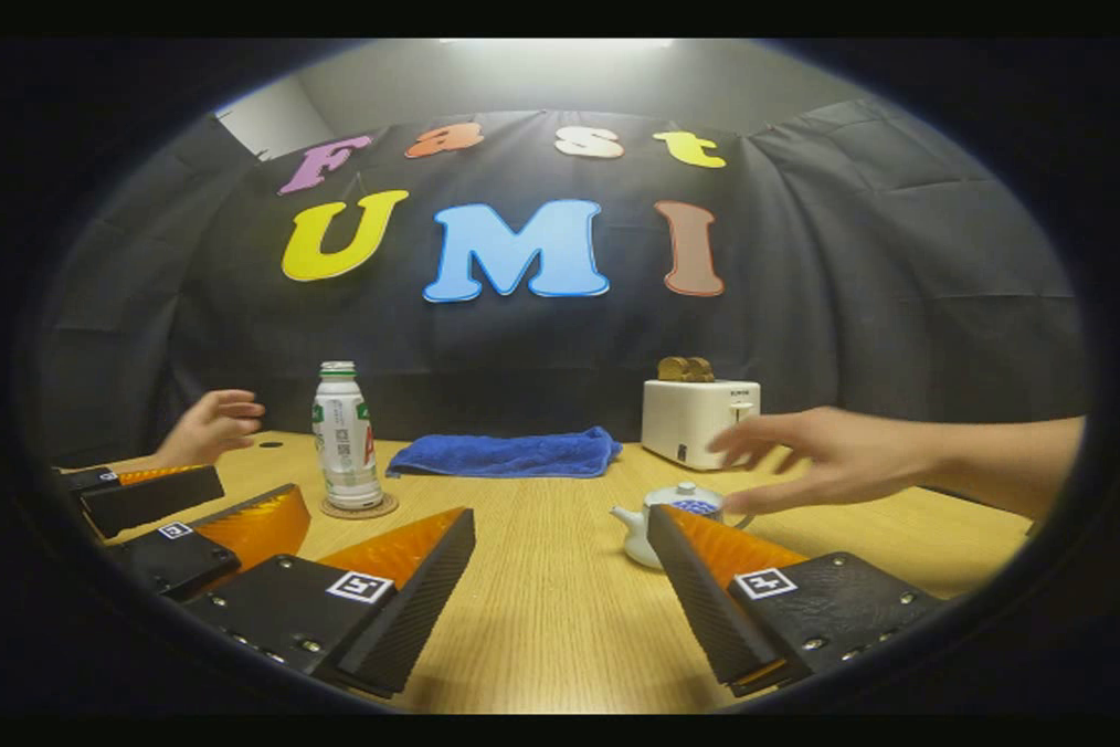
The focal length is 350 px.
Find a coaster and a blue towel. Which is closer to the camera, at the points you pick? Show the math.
Coaster: pixel (387, 507), depth ≈ 35.7 cm
Blue towel: pixel (455, 455), depth ≈ 52.6 cm
Depths: 35.7 < 52.6
Closer to the camera: coaster
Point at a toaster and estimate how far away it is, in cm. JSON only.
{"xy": [691, 411], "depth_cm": 49.1}
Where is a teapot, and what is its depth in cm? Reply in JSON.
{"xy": [686, 496], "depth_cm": 23.8}
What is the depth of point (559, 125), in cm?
81.9
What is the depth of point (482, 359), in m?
0.694
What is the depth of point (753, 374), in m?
0.731
